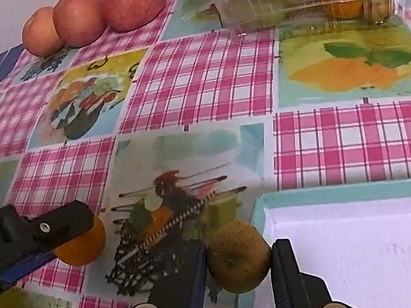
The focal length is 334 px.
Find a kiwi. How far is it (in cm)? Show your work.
Location: (239, 265)
Edges: (238, 219), (238, 294)
Apparent size = 294 - 219 = 75 px
Physical size: about 2.8 cm
Depth = focal length * physical size / apparent size = 334 * 2.8 / 75 = 12.5 cm
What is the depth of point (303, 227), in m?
0.173
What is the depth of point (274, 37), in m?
0.271
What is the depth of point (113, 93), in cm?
28.8
